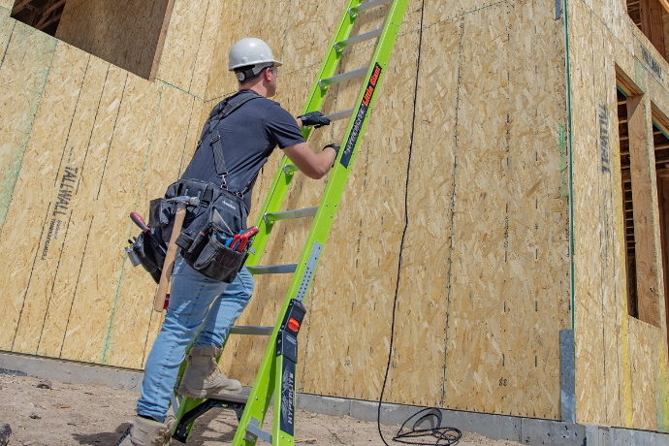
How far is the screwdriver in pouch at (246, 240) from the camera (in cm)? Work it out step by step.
Edges: (256, 226), (235, 250)
Actual span ≈ 12.7 cm
Span in the image = √((256 - 235)² + (250 - 226)²) = 32 px
Focal length ≈ 580 px
Distance from the camera = focal length · actual span / span in the image = 580 · 12.7 / 32 = 230.2 cm
